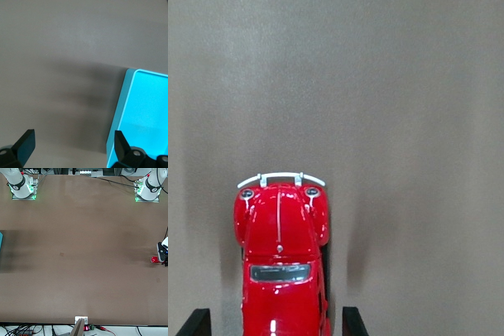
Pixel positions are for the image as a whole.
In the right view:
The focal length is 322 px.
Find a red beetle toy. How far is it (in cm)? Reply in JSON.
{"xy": [280, 288], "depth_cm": 13.6}
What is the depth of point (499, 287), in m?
0.172
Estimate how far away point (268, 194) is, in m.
0.143
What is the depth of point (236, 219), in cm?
15.0
